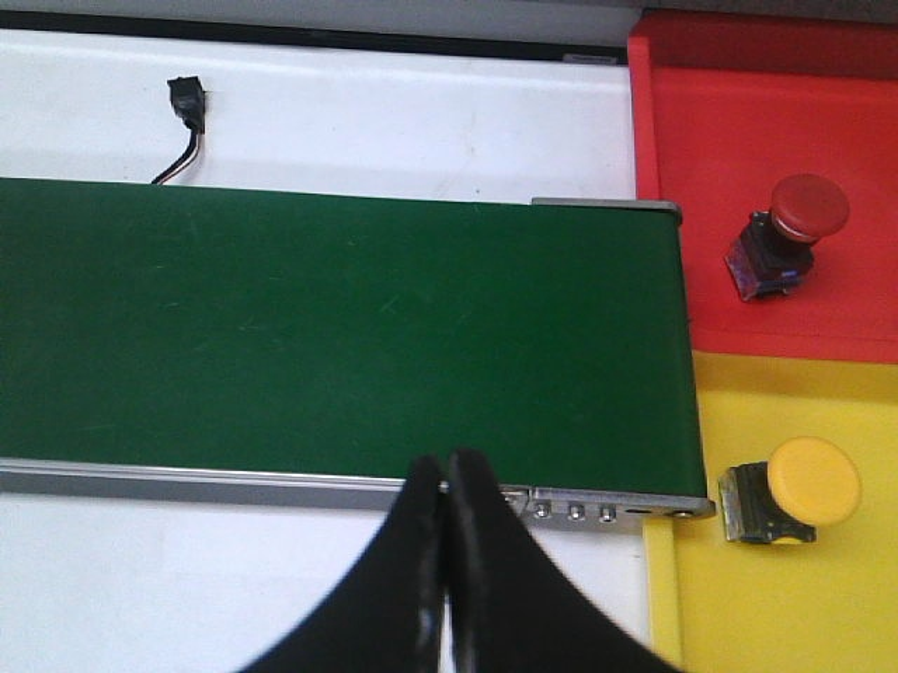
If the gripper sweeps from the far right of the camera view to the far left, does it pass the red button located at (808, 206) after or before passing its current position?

before

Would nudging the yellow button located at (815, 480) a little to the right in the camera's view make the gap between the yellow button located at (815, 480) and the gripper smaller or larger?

larger

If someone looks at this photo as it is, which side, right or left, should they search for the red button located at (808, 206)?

right

